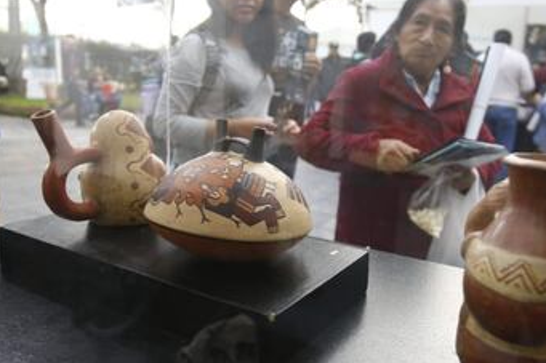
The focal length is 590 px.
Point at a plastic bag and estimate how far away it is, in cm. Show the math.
Location: (444, 213)
Edges: (439, 261), (449, 168)
Apparent size = sqrt((449 - 439)^2 + (261 - 168)^2) = 94 px
True size: about 23.3 cm
Distance = focal length * true size / apparent size = 590 * 23.3 / 94 = 146.2 cm
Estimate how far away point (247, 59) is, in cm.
180.2
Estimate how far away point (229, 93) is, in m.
1.791
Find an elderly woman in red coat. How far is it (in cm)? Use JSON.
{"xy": [394, 123], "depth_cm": 149.7}
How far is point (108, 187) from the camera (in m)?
1.136
